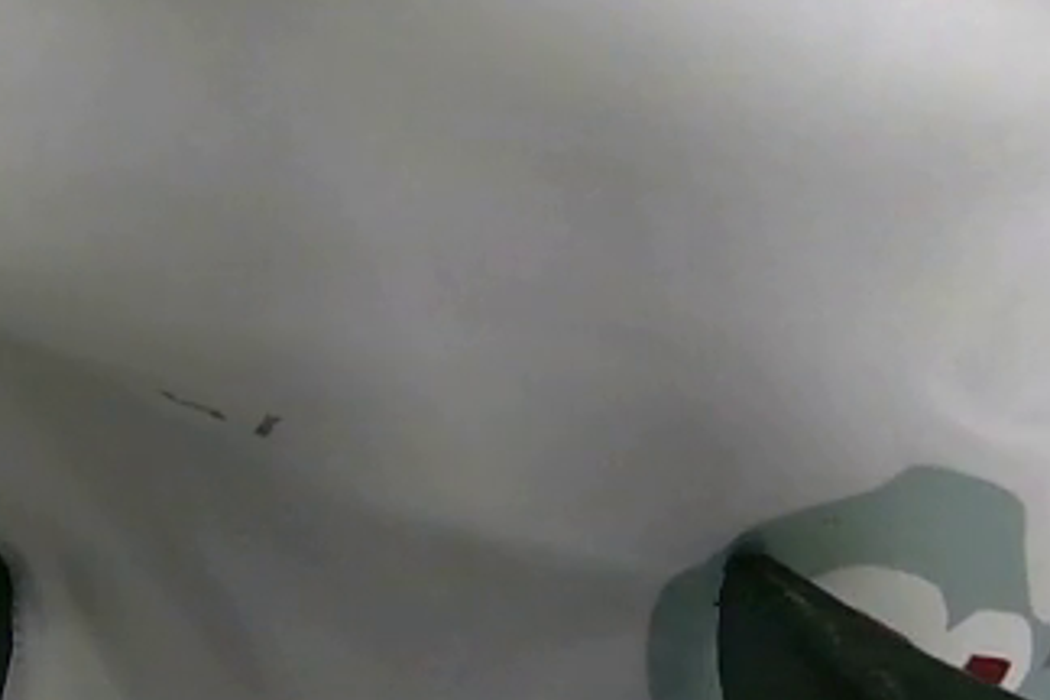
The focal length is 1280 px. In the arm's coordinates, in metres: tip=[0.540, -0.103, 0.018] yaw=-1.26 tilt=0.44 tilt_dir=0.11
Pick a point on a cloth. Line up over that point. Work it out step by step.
Cloth: at (374, 150)
Going straight down, the gripper lands at: (357, 577)
Gap right in the image ≈ 0.003 m
Gap up in the image ≈ 0.052 m
Image right, in the arm's axes = (cos(yaw), sin(yaw)) = (cos(-1.26), sin(-1.26)) = (0.306, -0.952)
Image up, in the arm's axes = (-sin(yaw), cos(yaw)) = (0.952, 0.306)
Move = gap right · image right + gap up · image up = 0.003 · (0.306, -0.952) + 0.052 · (0.952, 0.306) = (0.050, 0.013) m
New position = tip + move = (0.540, -0.103) + (0.050, 0.013) = (0.590, -0.090) m
Distance to move = √(0.050² + 0.013²) = 0.052 m
Already lined up (within 0.02 m)? 0.052 ≥ 0.02, so no
